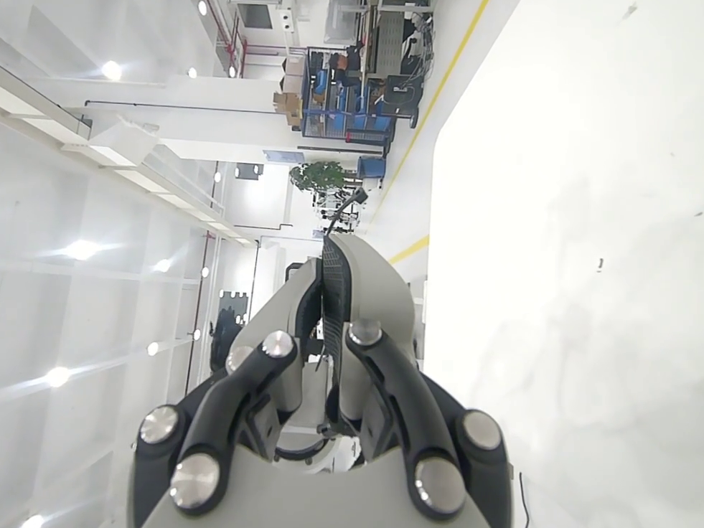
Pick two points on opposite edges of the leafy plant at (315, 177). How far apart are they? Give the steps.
Actual span ≈ 102.0 cm
Endpoints: (290, 177), (344, 177)
Apparent span = 344 - 290 = 54 px
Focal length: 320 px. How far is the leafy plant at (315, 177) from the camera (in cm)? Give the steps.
Depth = focal length * actual span / apparent span = 320 * 102.0 / 54 = 604.4 cm
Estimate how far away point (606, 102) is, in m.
0.27
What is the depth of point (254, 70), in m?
7.58
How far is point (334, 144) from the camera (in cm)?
514.3
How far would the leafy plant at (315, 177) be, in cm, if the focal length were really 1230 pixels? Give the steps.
Depth = focal length * actual span / apparent span = 1230 * 102.0 / 54 = 2323.3 cm
